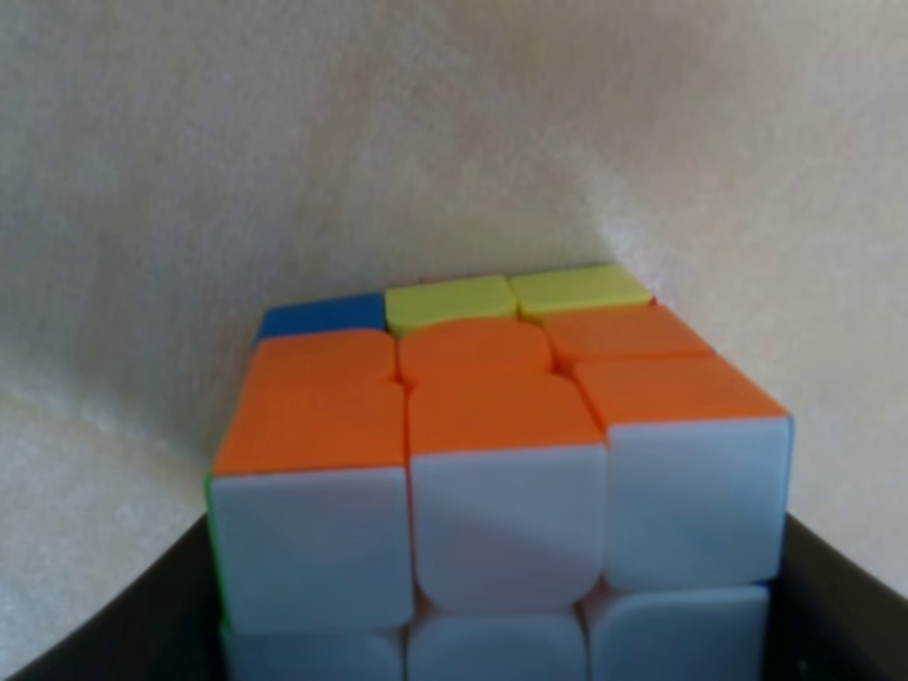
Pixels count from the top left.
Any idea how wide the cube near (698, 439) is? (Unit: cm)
1.6 cm
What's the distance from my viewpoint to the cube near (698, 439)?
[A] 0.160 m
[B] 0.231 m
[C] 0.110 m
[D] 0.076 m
[D]
